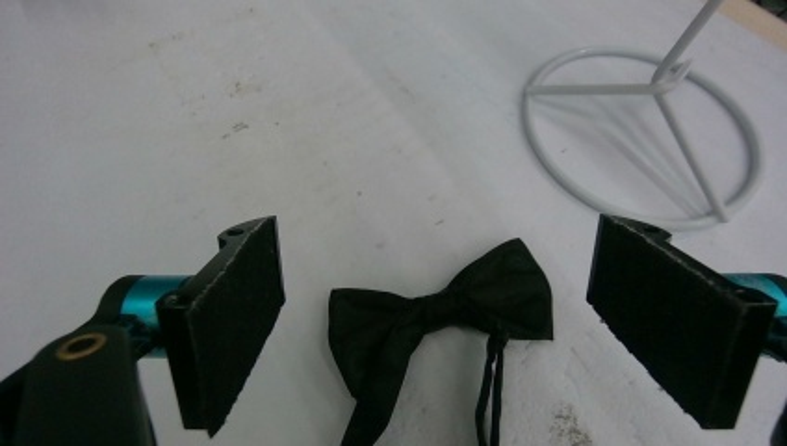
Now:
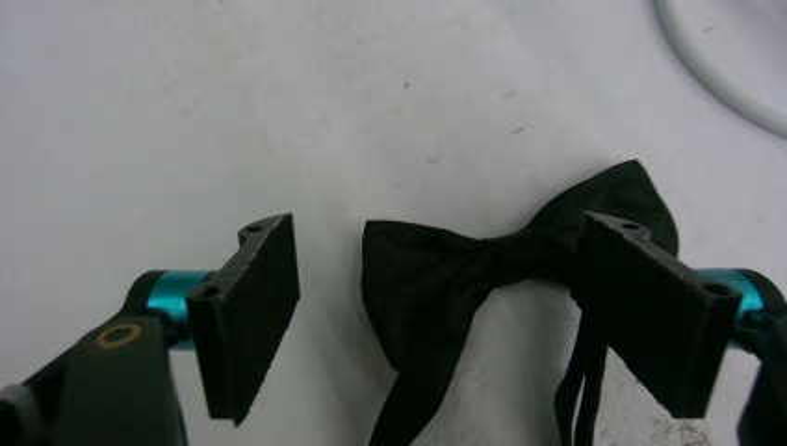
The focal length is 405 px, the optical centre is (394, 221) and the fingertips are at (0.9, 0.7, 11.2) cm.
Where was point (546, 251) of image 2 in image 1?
[460, 304]
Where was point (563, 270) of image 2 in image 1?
[472, 316]
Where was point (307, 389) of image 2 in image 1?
[286, 423]
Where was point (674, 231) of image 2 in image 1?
[549, 288]
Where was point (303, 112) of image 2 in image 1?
[284, 214]
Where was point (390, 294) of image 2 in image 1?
[349, 340]
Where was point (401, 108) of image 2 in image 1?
[356, 209]
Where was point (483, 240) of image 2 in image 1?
[416, 299]
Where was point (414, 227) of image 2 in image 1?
[366, 292]
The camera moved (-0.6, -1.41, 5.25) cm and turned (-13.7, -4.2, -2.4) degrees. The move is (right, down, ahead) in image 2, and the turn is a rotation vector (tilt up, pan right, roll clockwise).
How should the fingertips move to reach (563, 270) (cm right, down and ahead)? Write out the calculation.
Same point in image 1: (472, 316)
Lens distortion: small
With the camera's turn undone = (472, 316) rotated by (13.7, 4.2, 2.4) degrees = (499, 222)
Shift in x = 499 - 563 = -64 px
Pixels from centre = 499 - 394 = 105 px
Depth = (focal length * move right - pixels from centre * move ahead) / shift = (405 * (-0.6) - 105 * 5.25) / (-64) = (-243 - 551.25) / (-64) = -794.25 / (-64) = 12.4 cm
Right of the camera = (x - centre x) * depth / focal length = (563 - 394) * 12.4 / 405 = 5.2 cm
Down from the camera = (y - centre y) * depth / focal length = (270 - 221) * 12.4 / 405 = 1.5 cm
Offset = (right, down, depth) - fingertips = (5.2, 1.5, 12.4) - (0.9, 0.7, 11.2) = (4.3, 0.8, 1.2) cm
Would the fingertips close on that exact spot? maybe
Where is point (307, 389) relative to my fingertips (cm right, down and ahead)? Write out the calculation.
Same point in image 1: (286, 423)
Lens distortion: small
With the camera's turn undone = (286, 423) rotated by (13.7, 4.2, 2.4) degrees = (319, 307)
Shift in y = 307 - 389 = -82 px
Pixels from centre = 307 - 221 = 86 px
Depth = (focal length * move down - pixels from centre * move ahead) / shift = (405 * (-1.41) - 86 * 5.25) / (-82) = (-571.05 - 451.5) / (-82) = -1022.55 / (-82) = 12.5 cm
Right of the camera = (x - centre x) * depth / focal length = (307 - 394) * 12.5 / 405 = -2.7 cm
Down from the camera = (y - centre y) * depth / focal length = (389 - 221) * 12.5 / 405 = 5.2 cm
Offset = (right, down, depth) - fingertips = (-2.7, 5.2, 12.5) - (0.9, 0.7, 11.2) = (-3.6, 4.5, 1.3) cm
Would the fingertips close on that exact spot? no
